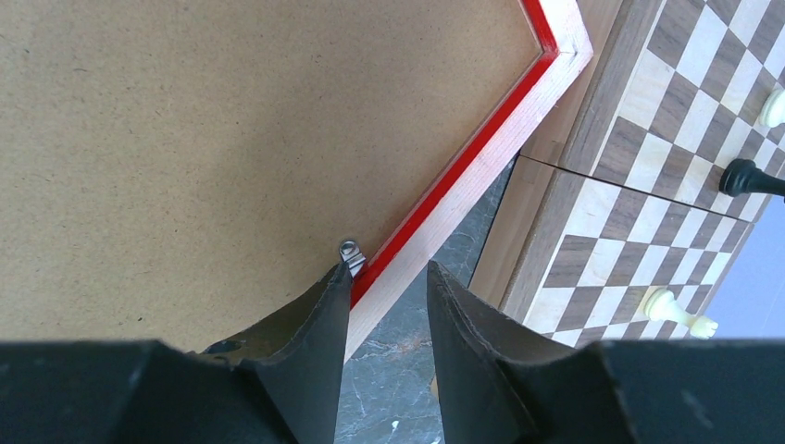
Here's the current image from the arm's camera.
### If we only count the gripper's forward direction, how far is the brown backing board seen at <232, 133> from the fingertips? I need it in inches. Number only.
0.4

### Is the brown backing board seen at <232, 133> on the gripper's line, within 1 inch? True or false?
False.

### left/right distance from the fingertips to the small metal clip seen at <350, 252>
I need it in inches.
left: 0.6

